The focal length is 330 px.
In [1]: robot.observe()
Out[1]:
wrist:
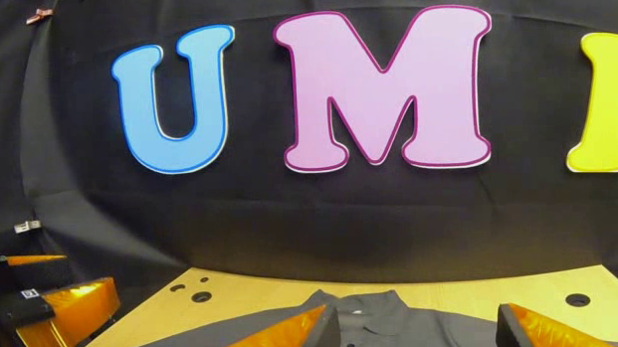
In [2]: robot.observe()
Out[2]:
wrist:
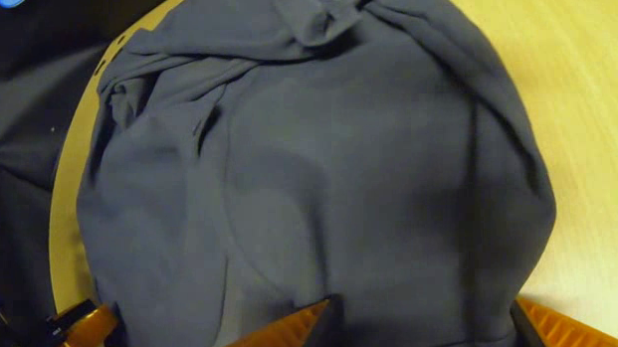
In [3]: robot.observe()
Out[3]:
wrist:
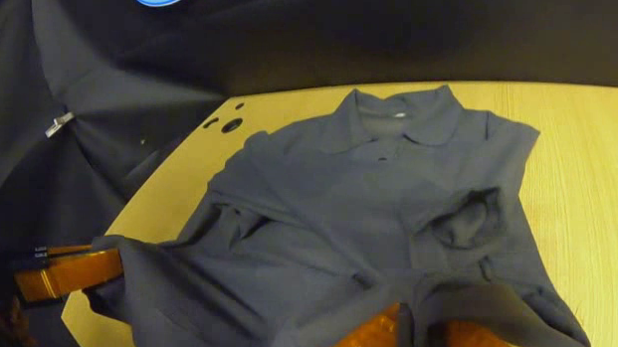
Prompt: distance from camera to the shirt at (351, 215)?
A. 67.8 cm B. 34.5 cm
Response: B. 34.5 cm

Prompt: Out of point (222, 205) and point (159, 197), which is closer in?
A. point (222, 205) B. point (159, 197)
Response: A. point (222, 205)

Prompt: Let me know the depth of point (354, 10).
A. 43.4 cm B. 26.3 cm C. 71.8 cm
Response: A. 43.4 cm

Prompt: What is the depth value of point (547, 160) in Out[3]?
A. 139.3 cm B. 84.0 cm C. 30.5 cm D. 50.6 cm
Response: C. 30.5 cm

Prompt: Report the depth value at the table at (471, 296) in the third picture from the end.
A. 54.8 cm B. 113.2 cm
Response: A. 54.8 cm

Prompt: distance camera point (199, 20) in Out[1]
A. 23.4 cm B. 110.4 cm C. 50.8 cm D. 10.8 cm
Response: C. 50.8 cm

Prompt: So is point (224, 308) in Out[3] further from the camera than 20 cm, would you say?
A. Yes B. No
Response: A. Yes

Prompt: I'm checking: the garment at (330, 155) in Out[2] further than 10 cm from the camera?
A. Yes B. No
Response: A. Yes

